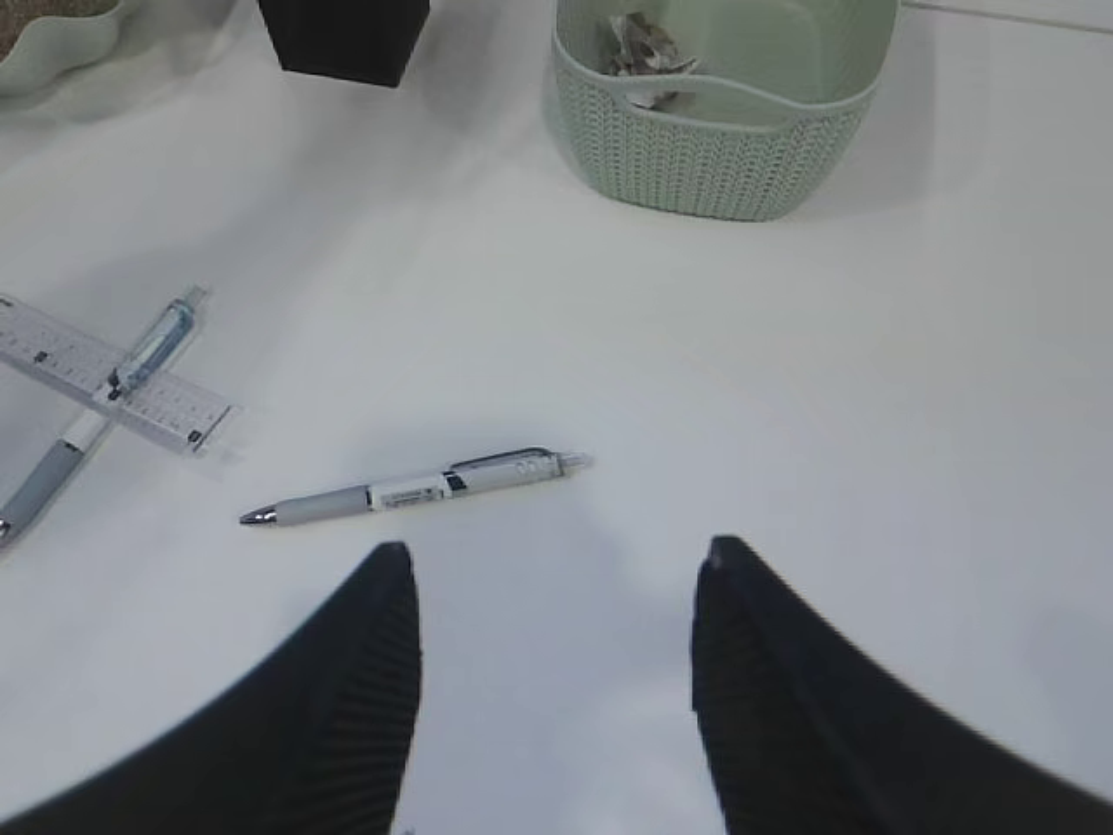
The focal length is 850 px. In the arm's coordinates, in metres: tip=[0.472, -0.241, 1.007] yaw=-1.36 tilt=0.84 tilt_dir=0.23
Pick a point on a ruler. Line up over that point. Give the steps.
Ruler: pixel (171, 413)
Spot straight below the gripper: (560, 687)
Error right in the picture: about -0.175 m
Error up in the picture: about 0.123 m
Picture right, in the arm's axes = (cos(yaw), sin(yaw)) = (cos(-1.36), sin(-1.36)) = (0.209, -0.978)
Picture up, in the arm's axes = (-sin(yaw), cos(yaw)) = (0.978, 0.209)
Move = error right * picture right + error up * picture up = -0.175 * (0.209, -0.978) + 0.123 * (0.978, 0.209) = (0.084, 0.197) m
Goal = tip + move = (0.472, -0.241) + (0.084, 0.197) = (0.556, -0.044) m
Length of the move = sqrt(0.084^2 + 0.197^2) = 0.214 m
Lined up before the move (within 0.02 m)? 0.214 >= 0.02, so no
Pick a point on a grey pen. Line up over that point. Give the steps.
Grey pen: pixel (531, 465)
Spot straight below the gripper: (560, 687)
Error right in the picture: about -0.010 m
Error up in the picture: about 0.090 m
Picture right, in the arm's axes = (cos(yaw), sin(yaw)) = (cos(-1.36), sin(-1.36)) = (0.209, -0.978)
Picture up, in the arm's axes = (-sin(yaw), cos(yaw)) = (0.978, 0.209)
Move = error right * picture right + error up * picture up = -0.010 * (0.209, -0.978) + 0.090 * (0.978, 0.209) = (0.086, 0.029) m
Goal = tip + move = (0.472, -0.241) + (0.086, 0.029) = (0.558, -0.212) m
Length of the move = sqrt(0.086^2 + 0.029^2) = 0.091 m
Lined up before the move (within 0.02 m)? 0.091 >= 0.02, so no
